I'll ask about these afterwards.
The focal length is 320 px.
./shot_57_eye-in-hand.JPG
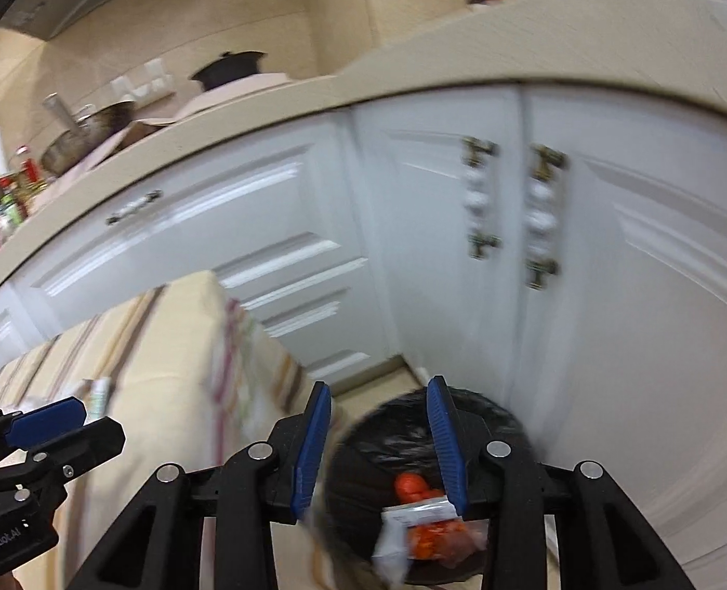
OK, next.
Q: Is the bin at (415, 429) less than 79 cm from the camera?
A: yep
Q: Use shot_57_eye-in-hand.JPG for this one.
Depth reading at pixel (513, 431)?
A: 35.8 cm
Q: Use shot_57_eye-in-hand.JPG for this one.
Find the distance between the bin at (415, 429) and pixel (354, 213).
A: 42.1 cm
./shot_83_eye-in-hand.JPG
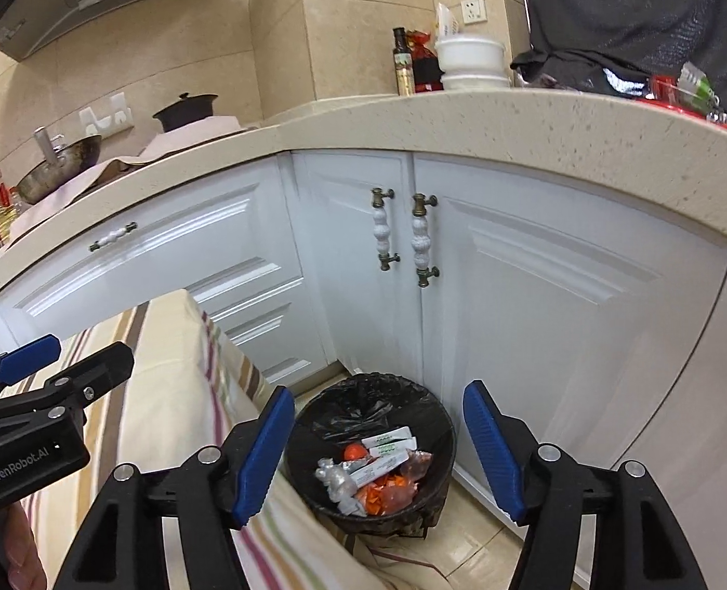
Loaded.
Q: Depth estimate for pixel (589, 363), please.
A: 24.0 cm
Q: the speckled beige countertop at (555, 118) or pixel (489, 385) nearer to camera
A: the speckled beige countertop at (555, 118)
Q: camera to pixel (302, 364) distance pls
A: 91.8 cm
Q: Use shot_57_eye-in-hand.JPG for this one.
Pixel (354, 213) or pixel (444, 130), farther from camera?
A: pixel (354, 213)
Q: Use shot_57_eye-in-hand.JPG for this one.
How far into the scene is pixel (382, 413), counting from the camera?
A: 43.6 cm
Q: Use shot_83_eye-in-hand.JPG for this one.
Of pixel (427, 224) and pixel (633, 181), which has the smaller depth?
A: pixel (633, 181)
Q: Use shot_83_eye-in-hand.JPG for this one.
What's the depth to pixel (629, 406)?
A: 20.4 cm
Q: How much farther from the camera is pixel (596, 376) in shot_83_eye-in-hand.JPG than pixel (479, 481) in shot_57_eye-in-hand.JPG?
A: 16.8 cm
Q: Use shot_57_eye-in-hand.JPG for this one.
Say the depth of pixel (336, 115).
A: 51.8 cm
